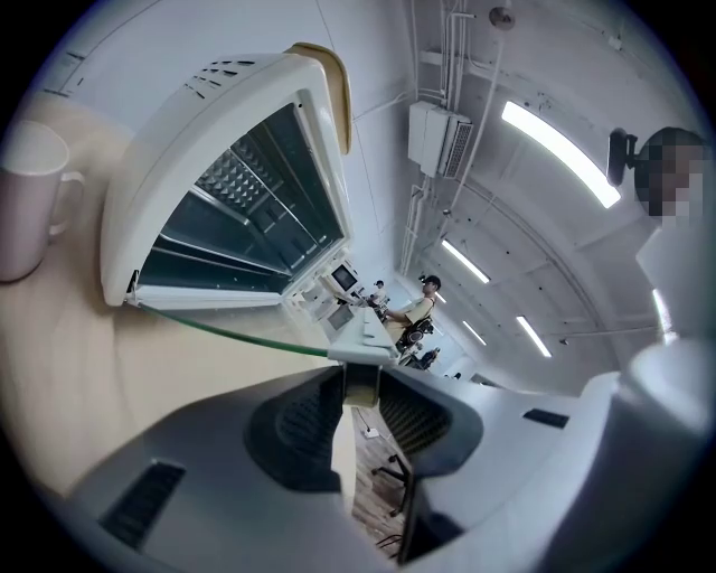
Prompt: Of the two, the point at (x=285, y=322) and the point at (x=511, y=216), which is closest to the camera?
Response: the point at (x=285, y=322)

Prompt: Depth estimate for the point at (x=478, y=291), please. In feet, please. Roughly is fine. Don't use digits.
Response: fourteen feet

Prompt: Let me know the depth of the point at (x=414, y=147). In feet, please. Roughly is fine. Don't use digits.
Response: six feet

